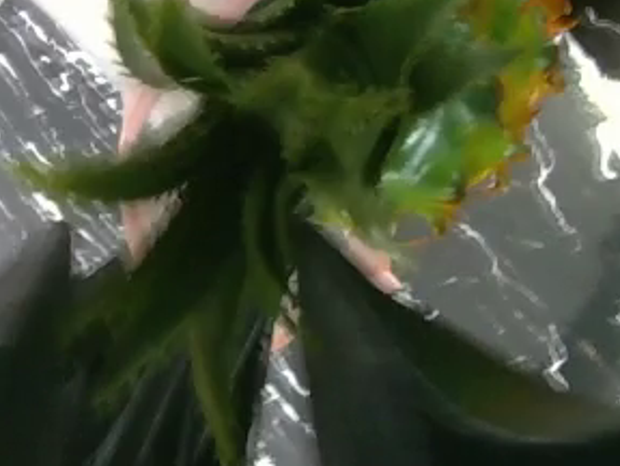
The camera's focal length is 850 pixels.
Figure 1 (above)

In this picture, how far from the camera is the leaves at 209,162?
6.2 in
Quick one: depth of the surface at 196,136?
6.0 in
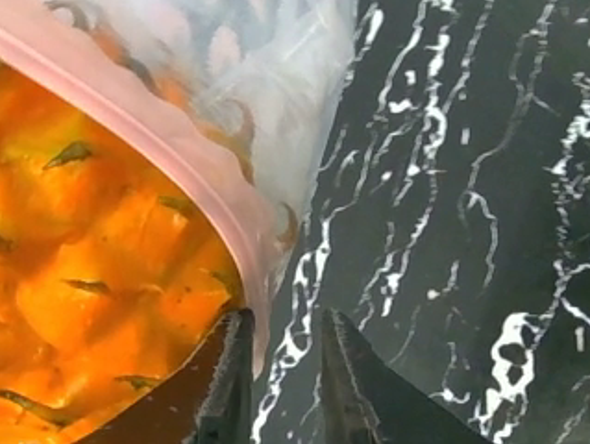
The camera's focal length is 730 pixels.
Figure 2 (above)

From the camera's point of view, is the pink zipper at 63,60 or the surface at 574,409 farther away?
The surface at 574,409
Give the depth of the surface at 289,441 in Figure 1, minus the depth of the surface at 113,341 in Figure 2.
16.7 in
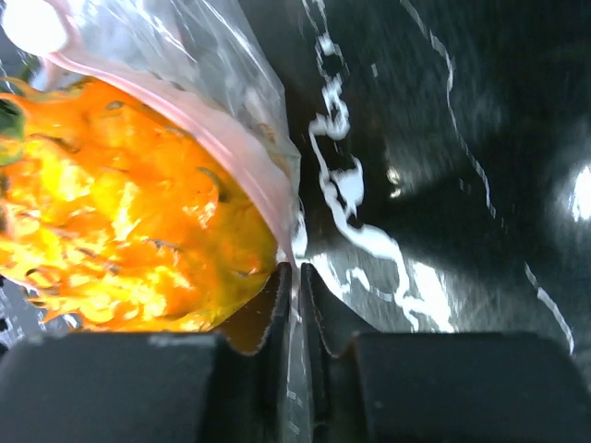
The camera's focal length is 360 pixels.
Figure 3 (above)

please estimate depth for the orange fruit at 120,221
4.5 in
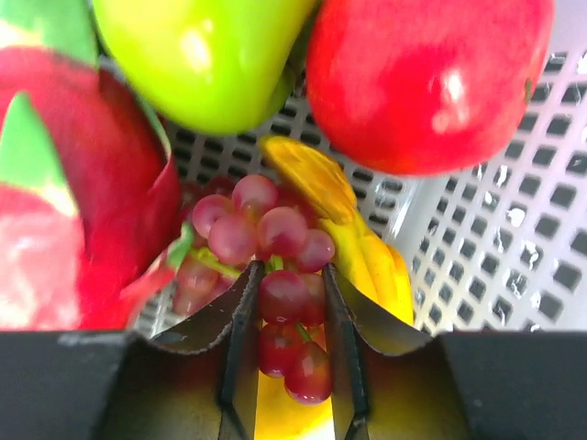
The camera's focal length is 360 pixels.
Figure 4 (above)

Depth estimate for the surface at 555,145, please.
4.5 in
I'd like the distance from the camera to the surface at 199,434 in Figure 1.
6.6 in
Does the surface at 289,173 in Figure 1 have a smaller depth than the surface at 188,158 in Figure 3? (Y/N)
N
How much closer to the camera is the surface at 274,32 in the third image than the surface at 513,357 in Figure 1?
8.1 in
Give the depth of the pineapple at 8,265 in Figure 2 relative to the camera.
5.3 in
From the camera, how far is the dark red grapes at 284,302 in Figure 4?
4.7 in
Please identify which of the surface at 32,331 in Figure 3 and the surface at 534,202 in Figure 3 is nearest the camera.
The surface at 534,202 in Figure 3
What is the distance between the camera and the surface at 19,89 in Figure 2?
5.6 in
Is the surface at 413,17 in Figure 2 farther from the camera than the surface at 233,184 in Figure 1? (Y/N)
Y
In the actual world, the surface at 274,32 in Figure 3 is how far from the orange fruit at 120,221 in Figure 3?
4.2 in
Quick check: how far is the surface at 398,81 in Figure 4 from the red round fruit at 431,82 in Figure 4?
0.3 in
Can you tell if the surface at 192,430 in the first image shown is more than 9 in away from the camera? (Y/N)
N
